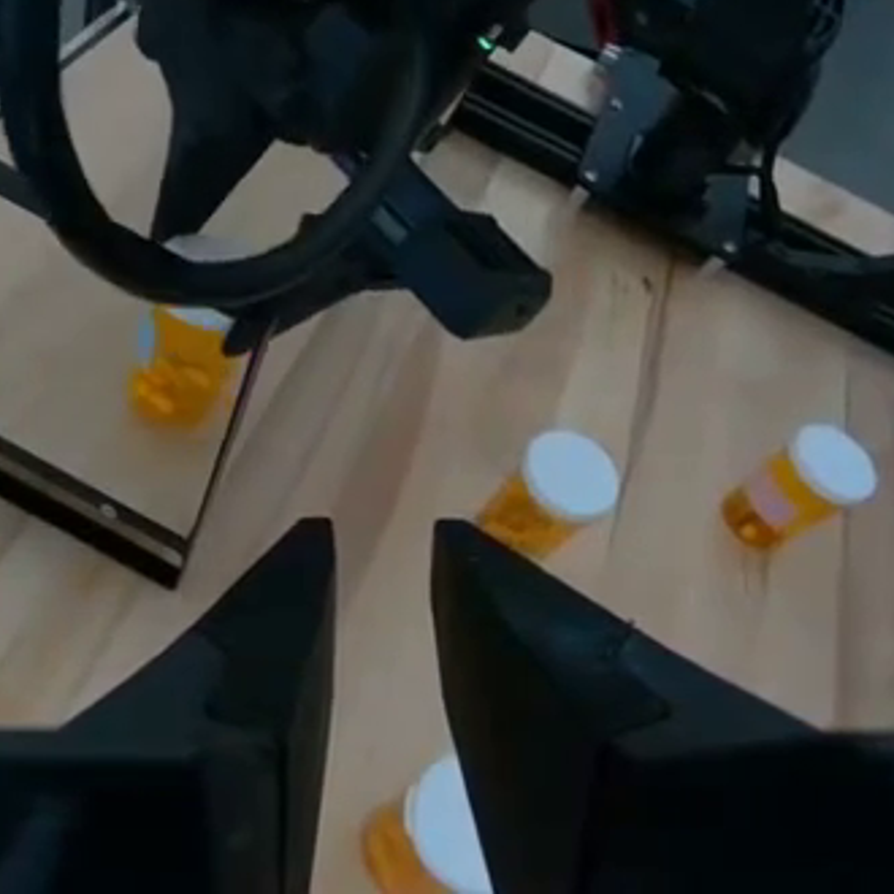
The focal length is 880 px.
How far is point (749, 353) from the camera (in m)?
0.582
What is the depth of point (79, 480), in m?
0.348
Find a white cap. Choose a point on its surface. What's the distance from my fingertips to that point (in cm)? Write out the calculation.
Where the fingertips would meet: at (398, 569), depth ≈ 11.0 cm
White cap: at (567, 464), depth ≈ 39.5 cm
Ahead = object depth - fingertip depth = 39.5 - 11.0 = 28.5 cm
Right of the fingertips ≈ 10.3 cm
Down from the fingertips ≈ 0.3 cm
Total distance = √(ahead² + right² + down²) = √(28.5² + 10.3² + 0.3²) = 30.3 cm
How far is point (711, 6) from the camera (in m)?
0.507
